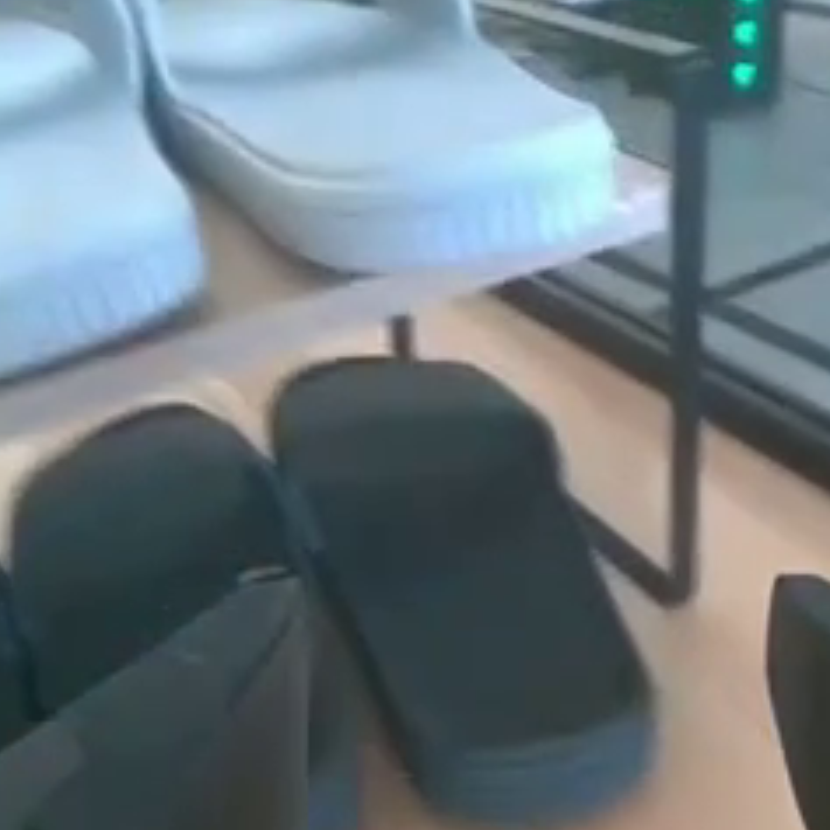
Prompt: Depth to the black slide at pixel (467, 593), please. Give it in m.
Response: 0.346 meters

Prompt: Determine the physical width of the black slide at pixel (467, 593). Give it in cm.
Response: 7.9 centimeters

